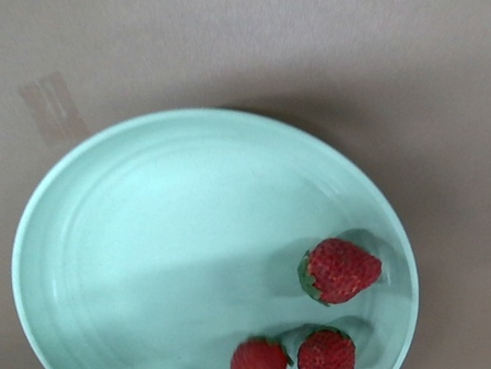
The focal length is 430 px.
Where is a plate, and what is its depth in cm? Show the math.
Position in the image: (164, 237)
Edges: (12, 283), (417, 283)
Apparent span = 417 - 12 = 405 px
Physical span ~ 19.4 cm
Depth = focal length * physical span / apparent span = 430 * 19.4 / 405 = 20.6 cm
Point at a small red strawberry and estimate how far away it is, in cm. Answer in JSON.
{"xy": [261, 359], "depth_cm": 22.9}
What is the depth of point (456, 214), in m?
0.22
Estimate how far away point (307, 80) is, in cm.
19.5
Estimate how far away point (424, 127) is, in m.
0.20
